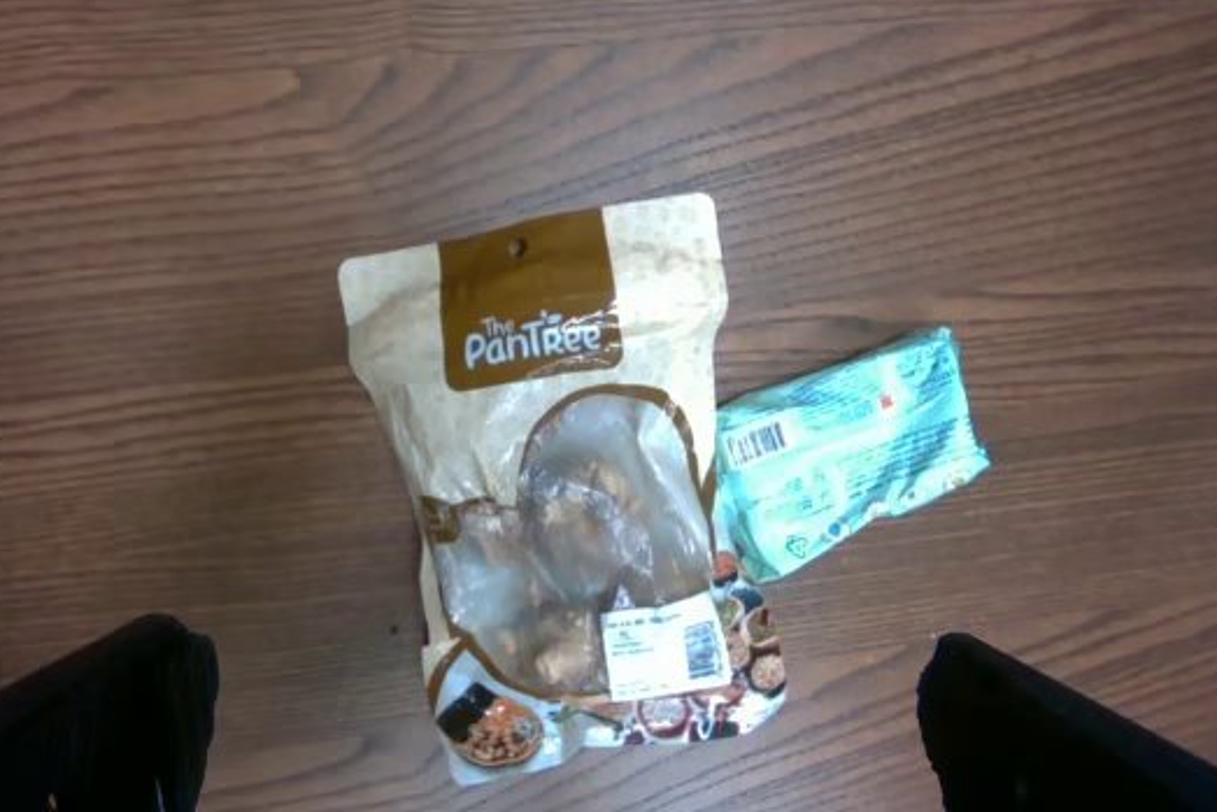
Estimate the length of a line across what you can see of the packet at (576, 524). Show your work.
Real size ≈ 21.5 cm
Opposite edges: (520, 225), (618, 746)
Apparent size = √((618 - 520)² + (746 - 225)²) = 530 px
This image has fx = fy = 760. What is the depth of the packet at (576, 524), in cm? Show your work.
Distance from the camera = focal length · real size / apparent size = 760 · 21.5 / 530 = 30.8 cm
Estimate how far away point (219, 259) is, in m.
0.31
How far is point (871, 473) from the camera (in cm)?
32.0
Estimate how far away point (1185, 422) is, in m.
0.36
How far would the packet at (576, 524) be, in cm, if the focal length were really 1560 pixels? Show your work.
Distance from the camera = focal length · real size / apparent size = 1560 · 21.5 / 530 = 63.3 cm
